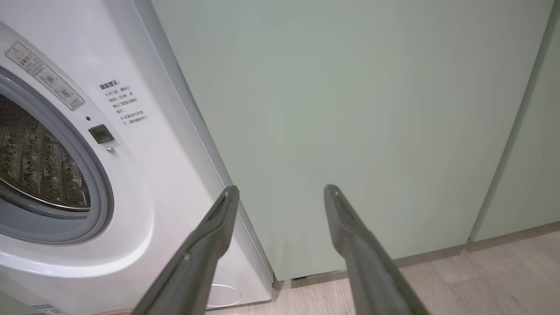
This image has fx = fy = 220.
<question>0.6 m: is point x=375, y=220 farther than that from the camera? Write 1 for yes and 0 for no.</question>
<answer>0</answer>
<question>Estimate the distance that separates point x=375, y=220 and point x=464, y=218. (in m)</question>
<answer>It comes to 0.187 m.</answer>
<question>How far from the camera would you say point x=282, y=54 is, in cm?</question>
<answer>Its depth is about 22.9 cm.</answer>
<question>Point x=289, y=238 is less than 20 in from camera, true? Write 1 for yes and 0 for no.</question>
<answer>1</answer>
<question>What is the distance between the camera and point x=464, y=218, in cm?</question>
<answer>Roughly 40.7 cm.</answer>
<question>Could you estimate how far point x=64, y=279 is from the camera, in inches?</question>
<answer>It's roughly 17.0 in from the lens.</answer>
